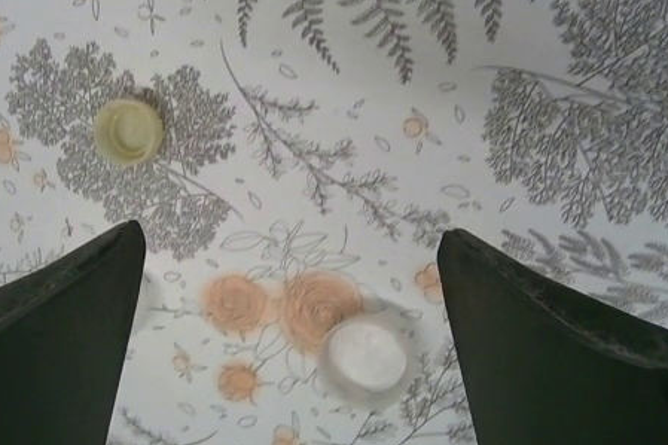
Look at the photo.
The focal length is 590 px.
Q: From the camera's angle, does the pale yellow-green bottle cap located at (128, 130) head right if it's pushed at the white bottle cap located at (363, 357)?
A: yes
Q: If you extend the line from the pale yellow-green bottle cap located at (128, 130) through the white bottle cap located at (363, 357) beyond the white bottle cap located at (363, 357), does it keep heading right or left horizontally?
A: right
